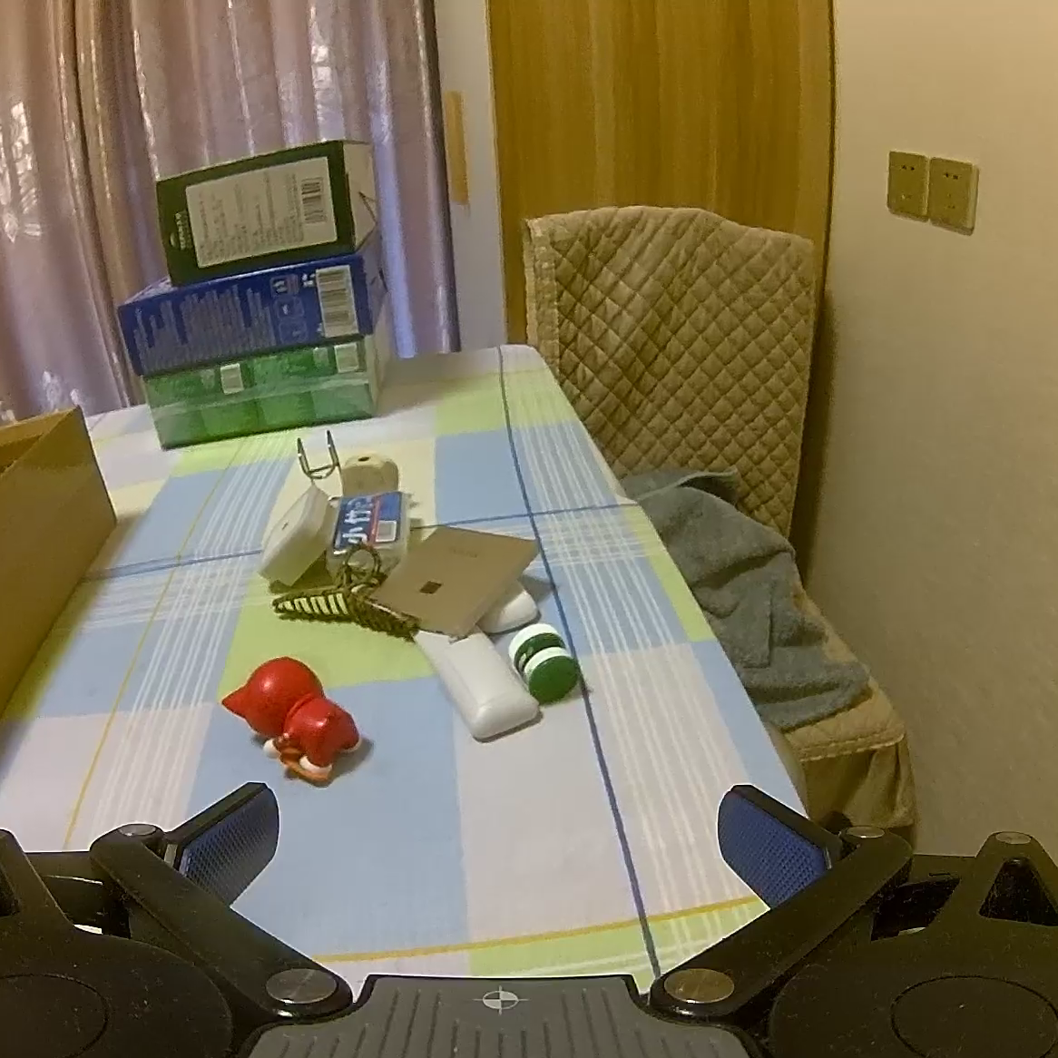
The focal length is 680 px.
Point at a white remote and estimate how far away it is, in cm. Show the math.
Position in the image: (488, 694)
Edge pixels: (447, 693), (504, 658)
Apparent span = √((504 - 447)² + (693 - 658)²) = 67 px
True span ≈ 3.7 cm
Depth = focal length × true span / apparent span = 680 × 3.7 / 67 = 37.6 cm
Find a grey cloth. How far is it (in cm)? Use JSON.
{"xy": [739, 571], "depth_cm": 84.0}
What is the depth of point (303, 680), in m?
0.353
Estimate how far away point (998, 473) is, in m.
0.620
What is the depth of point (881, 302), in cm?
75.8
